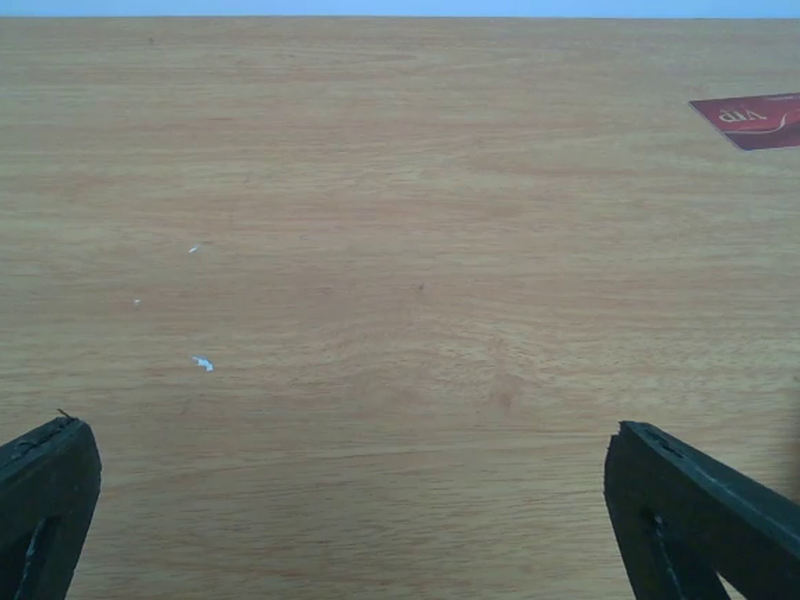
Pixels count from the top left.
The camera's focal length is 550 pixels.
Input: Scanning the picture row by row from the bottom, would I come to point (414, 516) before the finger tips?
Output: yes
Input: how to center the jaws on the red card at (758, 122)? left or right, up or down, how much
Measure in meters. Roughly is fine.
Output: right: 0.25, then up: 0.00
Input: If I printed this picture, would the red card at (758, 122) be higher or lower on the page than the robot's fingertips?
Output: higher
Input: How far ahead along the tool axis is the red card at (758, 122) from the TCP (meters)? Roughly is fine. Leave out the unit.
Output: 0.27
